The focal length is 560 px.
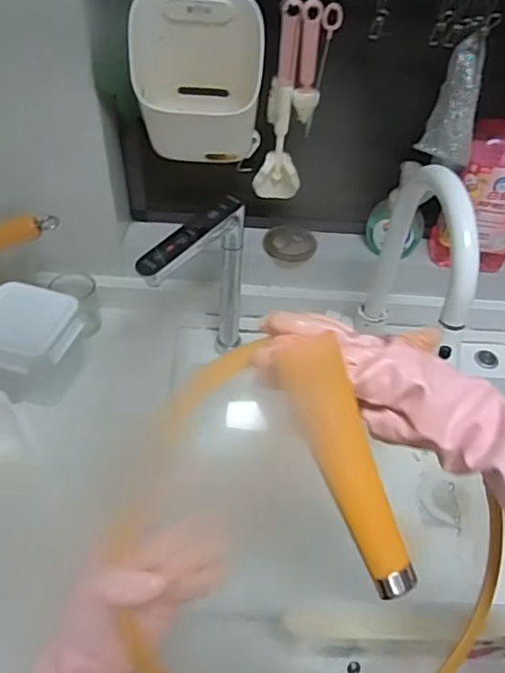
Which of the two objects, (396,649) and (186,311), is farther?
(186,311)

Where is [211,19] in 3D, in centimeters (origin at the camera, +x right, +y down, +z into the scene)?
(-4.7, -37.5, 67.9)

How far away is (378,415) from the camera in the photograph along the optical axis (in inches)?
15.01

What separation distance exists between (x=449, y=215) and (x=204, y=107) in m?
0.401

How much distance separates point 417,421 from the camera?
36.4cm

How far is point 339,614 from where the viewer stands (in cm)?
58.7

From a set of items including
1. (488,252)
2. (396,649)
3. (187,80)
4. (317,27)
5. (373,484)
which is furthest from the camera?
(488,252)

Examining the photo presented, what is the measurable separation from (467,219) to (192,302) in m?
0.486

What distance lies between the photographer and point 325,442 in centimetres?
34.8

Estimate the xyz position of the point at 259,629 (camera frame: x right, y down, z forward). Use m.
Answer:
(0.008, 0.313, 0.580)

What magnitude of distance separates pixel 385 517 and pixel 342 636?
1.033ft

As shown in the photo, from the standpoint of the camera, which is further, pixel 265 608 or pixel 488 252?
pixel 488 252

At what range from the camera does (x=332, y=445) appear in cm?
34.7

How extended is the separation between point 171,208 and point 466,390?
64.7 centimetres

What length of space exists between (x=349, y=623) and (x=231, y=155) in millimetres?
598

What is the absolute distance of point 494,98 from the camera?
782mm

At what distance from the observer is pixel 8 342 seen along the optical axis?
0.723 m

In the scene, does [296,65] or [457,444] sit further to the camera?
[296,65]

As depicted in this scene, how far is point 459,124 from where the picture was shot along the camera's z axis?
727 millimetres

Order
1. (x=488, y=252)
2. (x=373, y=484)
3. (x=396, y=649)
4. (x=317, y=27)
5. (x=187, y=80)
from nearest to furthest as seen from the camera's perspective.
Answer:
(x=373, y=484), (x=396, y=649), (x=317, y=27), (x=187, y=80), (x=488, y=252)

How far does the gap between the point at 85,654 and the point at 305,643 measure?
12.04 inches

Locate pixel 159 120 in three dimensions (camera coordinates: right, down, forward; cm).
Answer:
(-11.8, -27.6, 73.1)

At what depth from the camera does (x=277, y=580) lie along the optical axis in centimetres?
60.0
